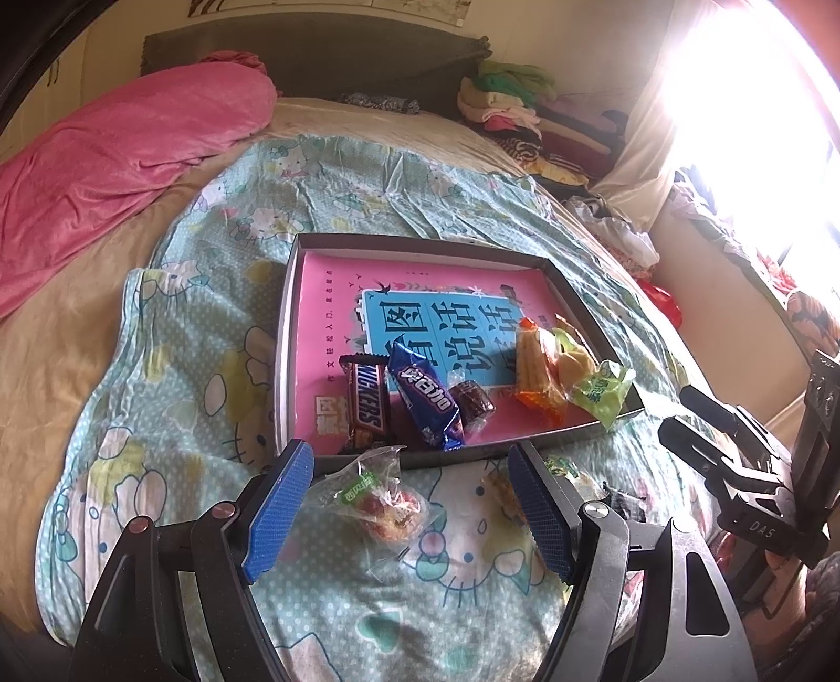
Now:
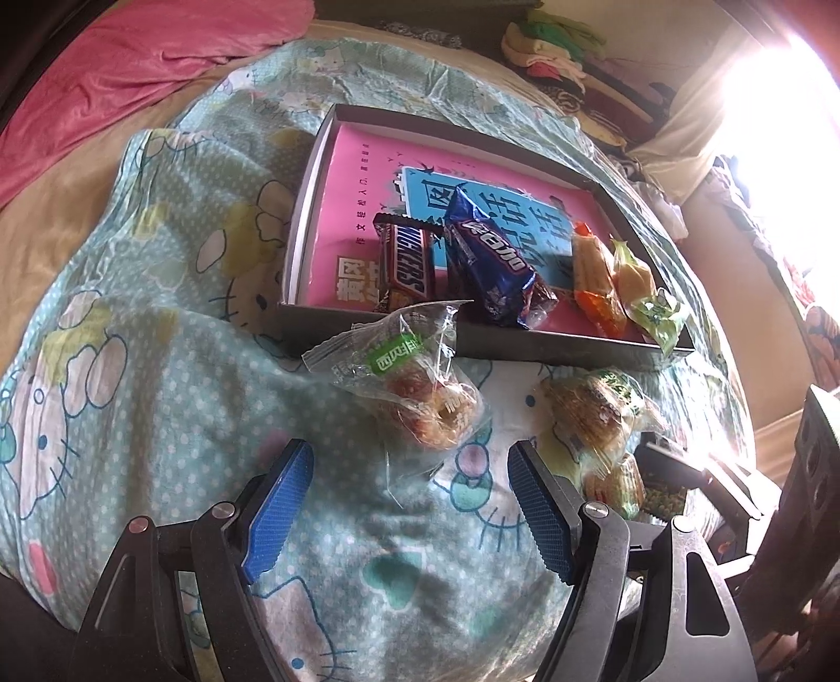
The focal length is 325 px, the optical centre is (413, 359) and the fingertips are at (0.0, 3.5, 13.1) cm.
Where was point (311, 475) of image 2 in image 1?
[314, 564]
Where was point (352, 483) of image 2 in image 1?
[343, 567]
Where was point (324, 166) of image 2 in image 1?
[294, 309]
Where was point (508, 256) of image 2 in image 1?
[437, 398]
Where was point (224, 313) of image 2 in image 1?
[236, 454]
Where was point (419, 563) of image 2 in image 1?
[398, 618]
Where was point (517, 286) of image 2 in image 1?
[444, 423]
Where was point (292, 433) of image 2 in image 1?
[297, 538]
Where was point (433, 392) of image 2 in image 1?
[385, 511]
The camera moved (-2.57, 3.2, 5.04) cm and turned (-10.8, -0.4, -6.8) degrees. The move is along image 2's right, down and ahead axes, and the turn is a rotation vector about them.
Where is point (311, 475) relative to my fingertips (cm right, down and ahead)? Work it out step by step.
Match in image 1: (314, 564)
Lens distortion: too large to triangulate
Estimated depth ≈ 11.2 cm
Right of the camera ≈ -3.8 cm
Down from the camera ≈ 4.3 cm
From the fingertips = (right, down, depth) - fingertips = (-3.8, 4.3, 11.2) - (0.0, 3.5, 13.1) = (-3.8, 0.8, -1.9) cm
Between the fingers? maybe
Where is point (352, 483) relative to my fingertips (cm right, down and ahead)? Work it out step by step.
Match in image 1: (343, 567)
Lens distortion: too large to triangulate
Estimated depth ≈ 12.1 cm
Right of the camera ≈ -2.5 cm
Down from the camera ≈ 4.9 cm
From the fingertips = (right, down, depth) - fingertips = (-2.5, 4.9, 12.1) - (0.0, 3.5, 13.1) = (-2.5, 1.4, -1.0) cm
Between the fingers? maybe
